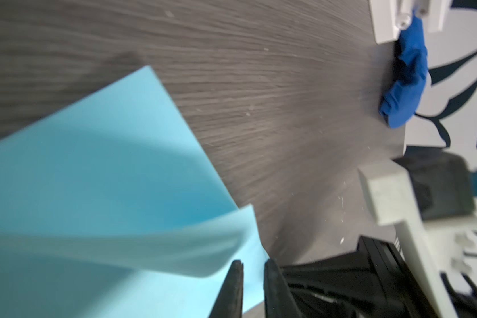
To center the paper located at 91,177 on the gripper's axis, what sideways and vertical motion is required?
Left by 6.2 cm; up by 5.0 cm
